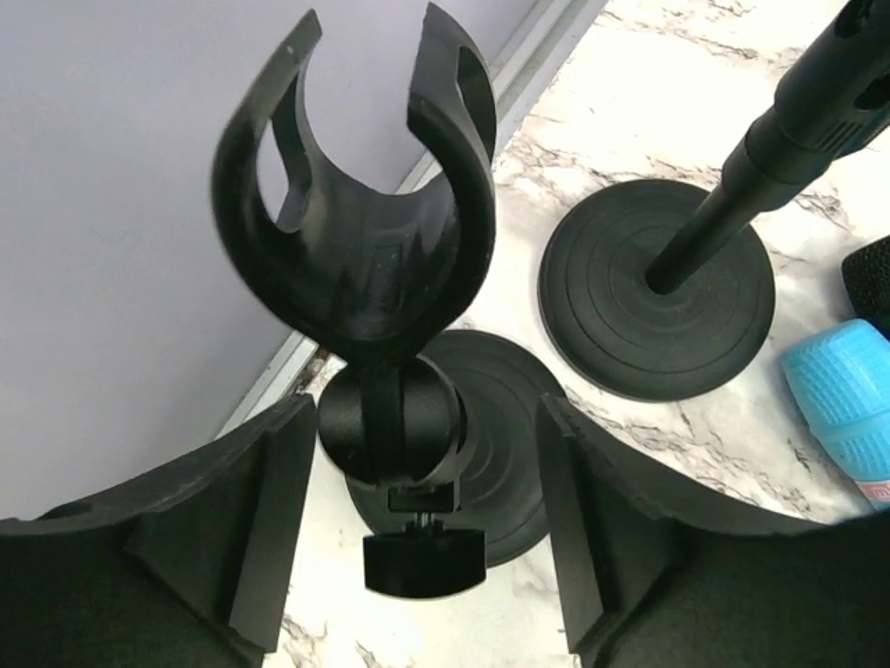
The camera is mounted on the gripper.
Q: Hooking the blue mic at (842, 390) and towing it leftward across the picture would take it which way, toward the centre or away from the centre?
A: toward the centre
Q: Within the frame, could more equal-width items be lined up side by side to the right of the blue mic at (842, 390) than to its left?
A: no
